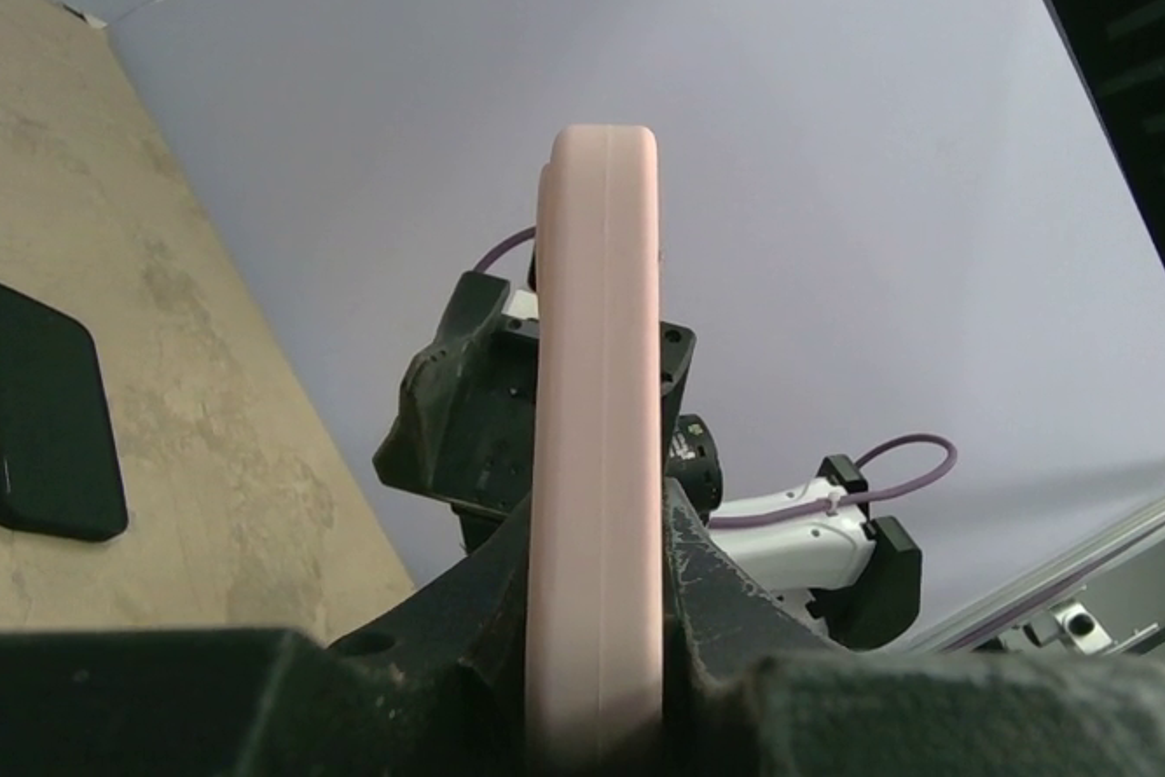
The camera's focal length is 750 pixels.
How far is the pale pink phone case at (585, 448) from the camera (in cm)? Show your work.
Real size ~ 1.2 cm
Edge pixels: (537, 448), (659, 448)
Size in the image = 659 - 537 = 122 px
Distance from the camera = focal length * real size / size in the image = 750 * 1.2 / 122 = 7.4 cm
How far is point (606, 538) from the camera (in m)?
0.068
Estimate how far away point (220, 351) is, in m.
0.646
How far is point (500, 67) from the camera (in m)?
0.806
